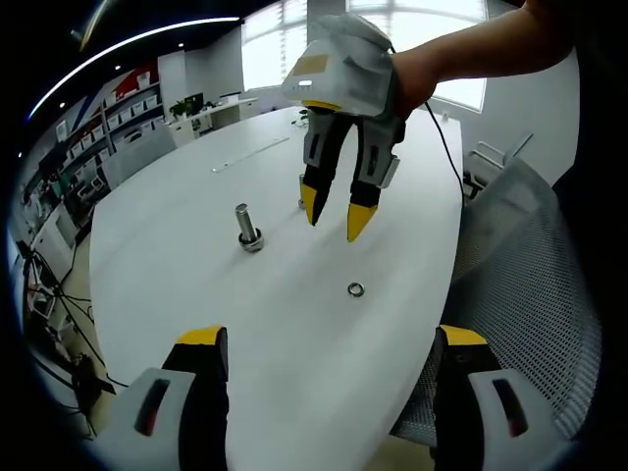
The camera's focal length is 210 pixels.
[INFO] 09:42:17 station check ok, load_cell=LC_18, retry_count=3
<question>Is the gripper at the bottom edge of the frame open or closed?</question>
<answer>It's open, with a wide gap between its two jaws.</answer>
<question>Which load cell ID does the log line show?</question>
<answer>LC_18</answer>
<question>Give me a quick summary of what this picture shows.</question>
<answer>A wide-angle view over a white table with a bolt standing upright and a small metal ring, while a person's hand holds a second gripper with yellow-tipped fingers above them.</answer>
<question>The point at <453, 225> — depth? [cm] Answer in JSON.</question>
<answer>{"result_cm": 32.9}</answer>
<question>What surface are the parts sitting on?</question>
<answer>A white tabletop</answer>
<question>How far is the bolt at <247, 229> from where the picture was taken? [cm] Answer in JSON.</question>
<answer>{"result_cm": 26.1}</answer>
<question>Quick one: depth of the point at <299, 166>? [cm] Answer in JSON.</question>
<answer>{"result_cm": 49.5}</answer>
